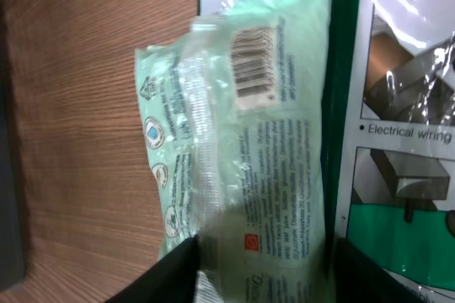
1. In a NumPy image array indexed as img[row, col] with row 0 at the top, is the row index of the barcode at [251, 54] larger than that of the packet at [436, 211]? Answer in JSON.
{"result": "no"}
2. If you subtract the horizontal image position of the barcode from that of the packet at [436, 211], measured from the left edge, is the result positive? Answer in JSON.
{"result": "yes"}
3. Which edge should a side-to-side scan start from, right or left, if the barcode is meant to come after the packet at [436, 211]? Answer in JSON.
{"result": "right"}
